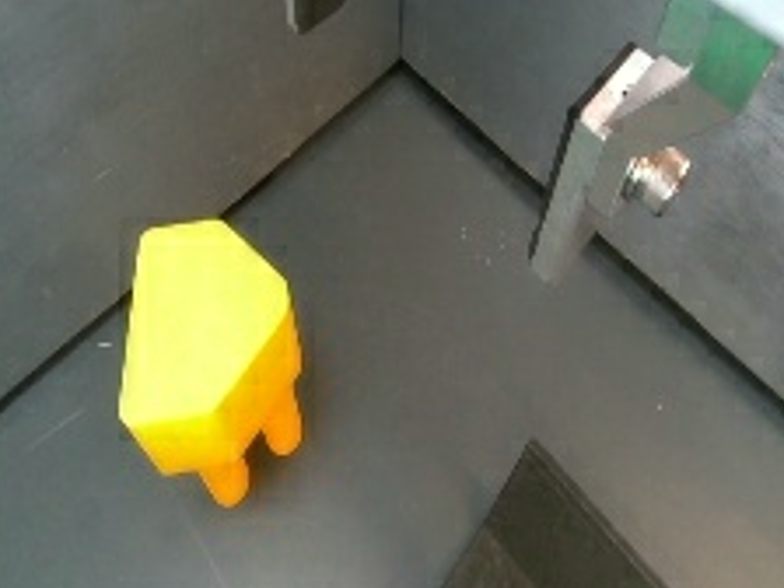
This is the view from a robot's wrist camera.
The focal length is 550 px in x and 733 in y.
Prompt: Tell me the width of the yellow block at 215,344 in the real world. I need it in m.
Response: Approximately 0.065 meters

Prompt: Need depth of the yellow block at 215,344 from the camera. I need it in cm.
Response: Approximately 20.0 centimeters

